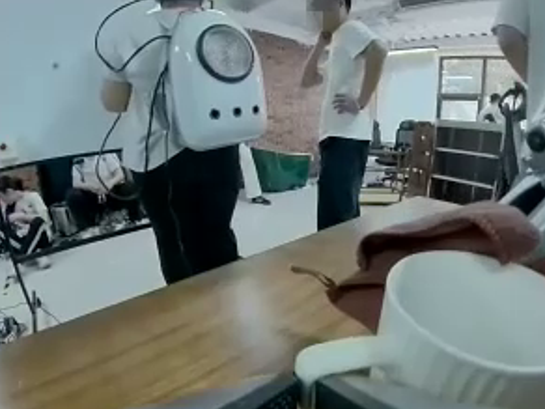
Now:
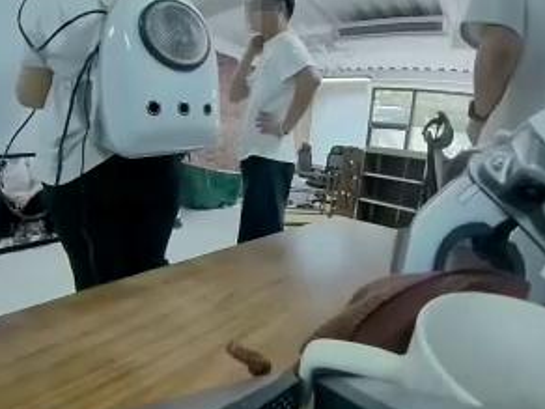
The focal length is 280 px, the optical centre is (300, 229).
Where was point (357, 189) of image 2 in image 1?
[430, 166]
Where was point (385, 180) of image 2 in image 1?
[458, 155]
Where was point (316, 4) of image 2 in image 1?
out of view
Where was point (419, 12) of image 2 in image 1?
out of view
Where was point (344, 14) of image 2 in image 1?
out of view
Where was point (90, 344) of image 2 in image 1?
[216, 322]
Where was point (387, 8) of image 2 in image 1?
out of view
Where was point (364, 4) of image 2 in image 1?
out of view
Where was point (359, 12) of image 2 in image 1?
out of view
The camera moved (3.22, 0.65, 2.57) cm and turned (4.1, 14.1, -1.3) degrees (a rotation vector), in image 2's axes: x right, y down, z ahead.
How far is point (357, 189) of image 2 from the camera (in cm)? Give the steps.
Same point in image 1: (430, 166)
Lens distortion: too large to triangulate
Depth ≈ 296.7 cm
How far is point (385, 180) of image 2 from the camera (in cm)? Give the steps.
Same point in image 1: (458, 155)
Lens distortion: too large to triangulate
Depth ≈ 286.8 cm
